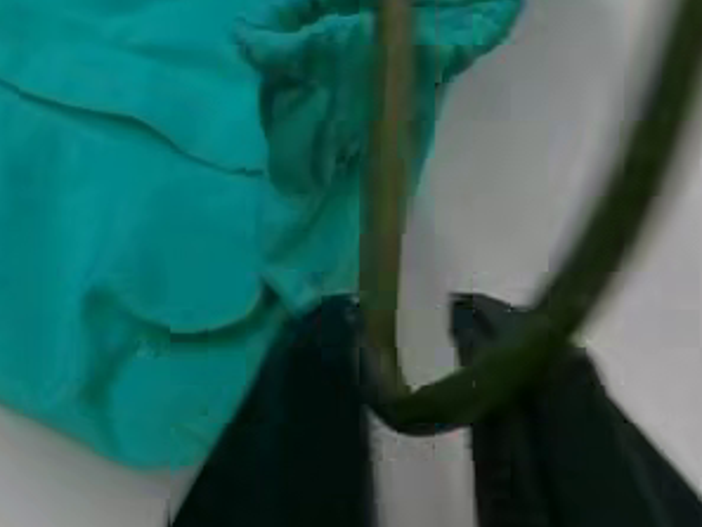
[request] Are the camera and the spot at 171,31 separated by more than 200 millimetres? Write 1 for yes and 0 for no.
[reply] 0
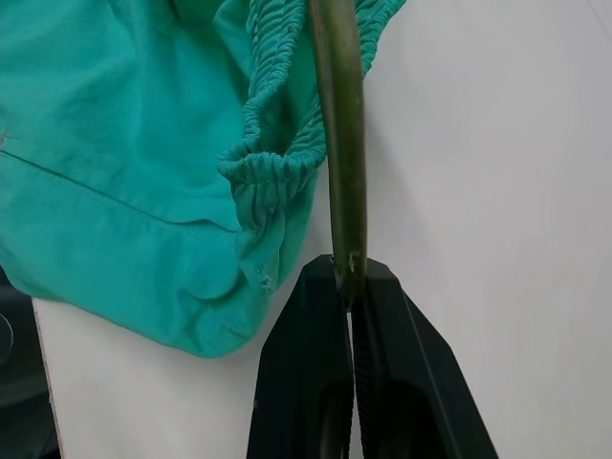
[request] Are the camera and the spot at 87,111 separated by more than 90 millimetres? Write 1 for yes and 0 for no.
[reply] 1
